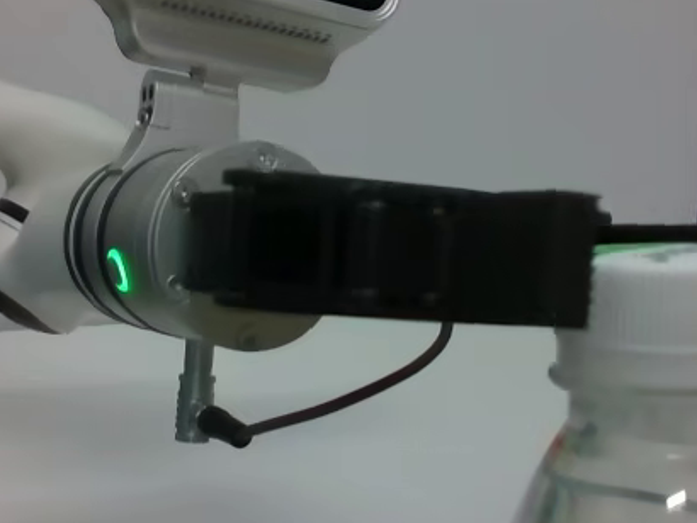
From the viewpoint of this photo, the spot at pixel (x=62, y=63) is 72.6 centimetres away.
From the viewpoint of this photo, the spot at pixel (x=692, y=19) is 78.9 centimetres away.
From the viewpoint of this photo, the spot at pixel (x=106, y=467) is 57.2 centimetres away.
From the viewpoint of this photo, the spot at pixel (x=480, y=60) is 77.1 centimetres away.
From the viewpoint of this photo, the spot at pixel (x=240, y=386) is 67.5 centimetres away.
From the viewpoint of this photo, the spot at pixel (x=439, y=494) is 53.9 centimetres away.
